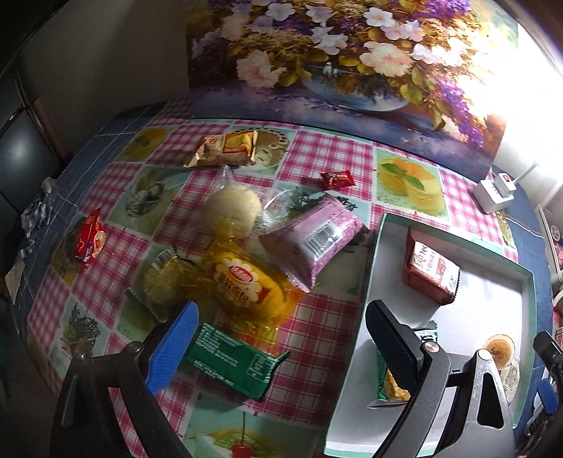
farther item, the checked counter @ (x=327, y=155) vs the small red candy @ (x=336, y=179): checked counter
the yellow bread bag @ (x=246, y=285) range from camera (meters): 0.160
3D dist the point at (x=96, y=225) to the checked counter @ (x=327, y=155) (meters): 0.343
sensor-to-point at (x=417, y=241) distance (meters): 0.189
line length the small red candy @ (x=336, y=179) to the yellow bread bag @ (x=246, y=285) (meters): 0.166
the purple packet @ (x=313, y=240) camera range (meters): 0.177
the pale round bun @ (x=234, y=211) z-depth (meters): 0.204
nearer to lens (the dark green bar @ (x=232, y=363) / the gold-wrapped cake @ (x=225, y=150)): dark green bar
